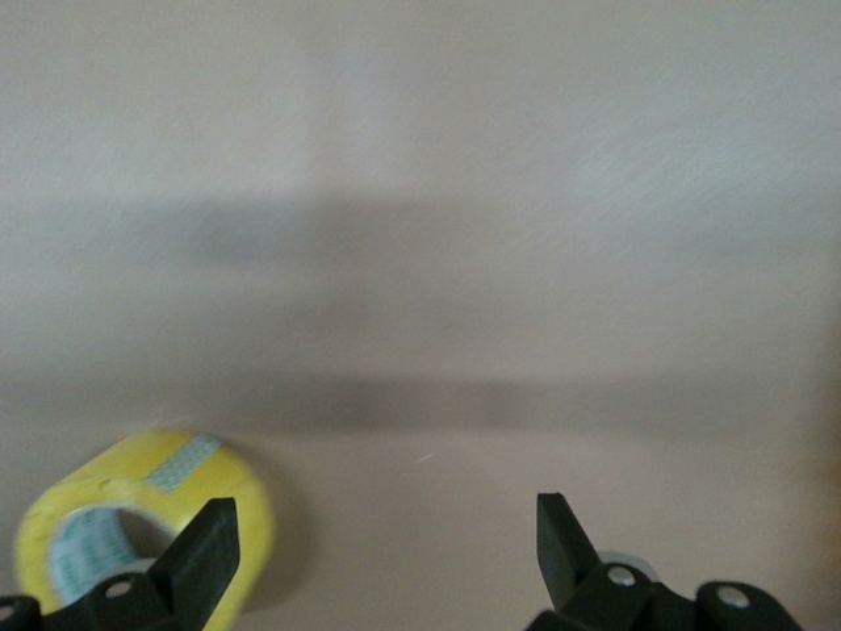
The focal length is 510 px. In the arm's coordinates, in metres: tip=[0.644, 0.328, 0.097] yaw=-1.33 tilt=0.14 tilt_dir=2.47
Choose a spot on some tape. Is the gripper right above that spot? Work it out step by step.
Tape: at (100, 525)
Spot straight below the gripper: (421, 398)
Offset right in the picture ≈ -0.163 m
Offset up in the picture ≈ -0.063 m
Picture right, in the arm's axes = (cos(yaw), sin(yaw)) = (cos(-1.33), sin(-1.33)) = (0.238, -0.971)
Picture up, in the arm's axes = (-sin(yaw), cos(yaw)) = (0.971, 0.238)
Move = offset right × picture right + offset up × picture up = -0.163 × (0.238, -0.971) + (-0.063) × (0.971, 0.238) = (-0.100, 0.143) m
Target = tip + move = (0.644, 0.328) + (-0.100, 0.143) = (0.544, 0.471) m
Length of the move = √((-0.100)² + 0.143²) = 0.174 m
Lined up (within 0.02 m)? 0.174 ≥ 0.02, so no
